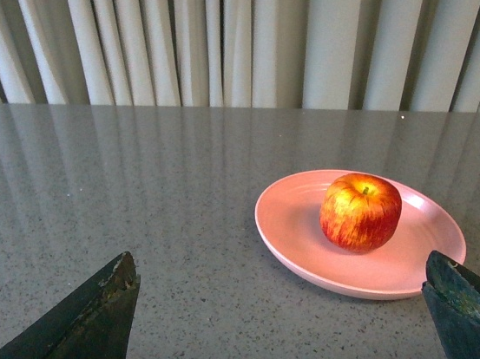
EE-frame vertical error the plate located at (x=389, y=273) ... 0.152 m down
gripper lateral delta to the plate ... 0.120 m right
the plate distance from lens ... 0.305 m
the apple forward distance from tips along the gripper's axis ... 0.164 m
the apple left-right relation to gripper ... Right
